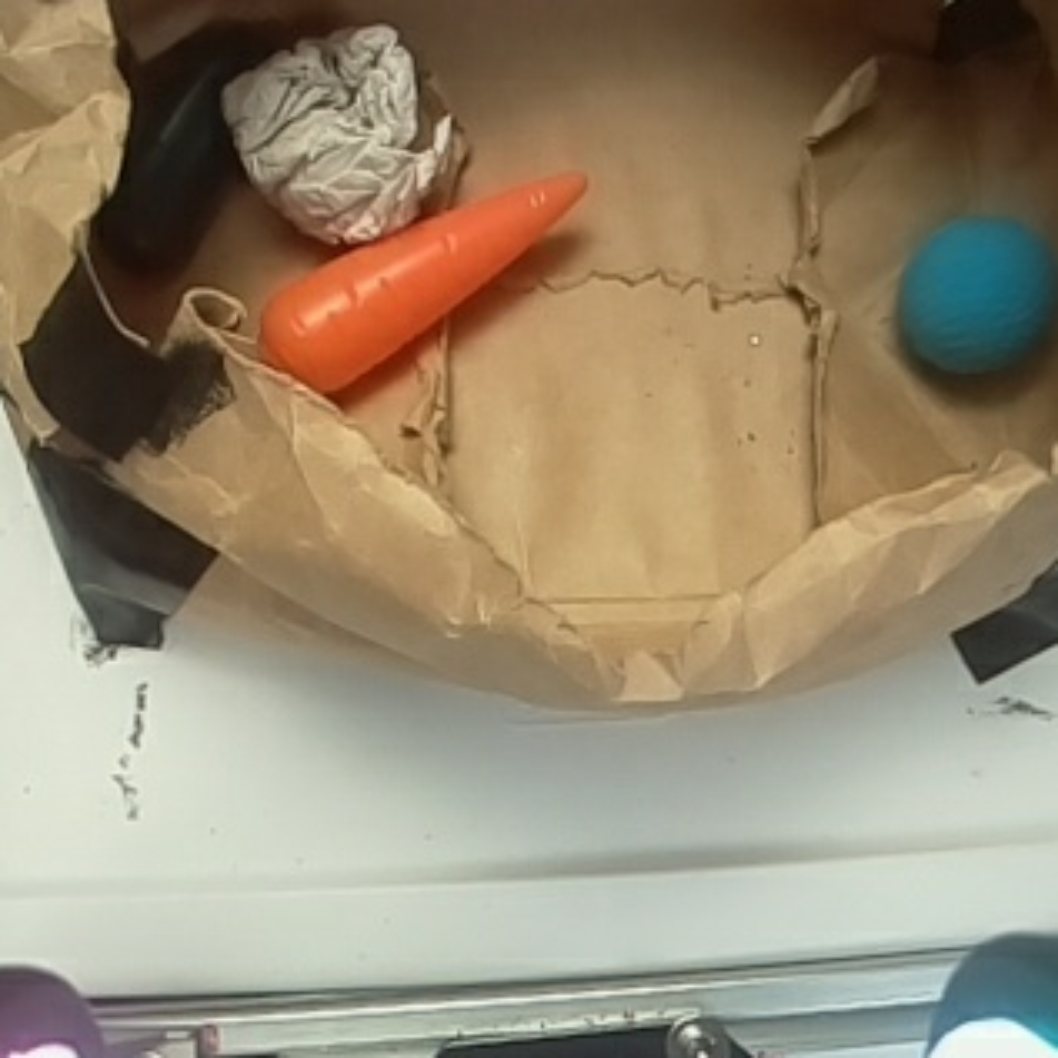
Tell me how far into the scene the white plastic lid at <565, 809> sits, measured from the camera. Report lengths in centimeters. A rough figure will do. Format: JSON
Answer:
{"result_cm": 29}
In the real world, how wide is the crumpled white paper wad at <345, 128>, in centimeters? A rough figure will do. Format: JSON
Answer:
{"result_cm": 5}
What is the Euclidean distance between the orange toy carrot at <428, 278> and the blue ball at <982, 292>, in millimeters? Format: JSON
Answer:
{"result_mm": 141}
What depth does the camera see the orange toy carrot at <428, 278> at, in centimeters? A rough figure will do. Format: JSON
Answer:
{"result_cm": 29}
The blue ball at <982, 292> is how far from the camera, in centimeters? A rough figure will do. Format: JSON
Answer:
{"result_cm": 27}
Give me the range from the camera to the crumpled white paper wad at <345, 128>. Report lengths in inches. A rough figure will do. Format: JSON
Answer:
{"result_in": 11}
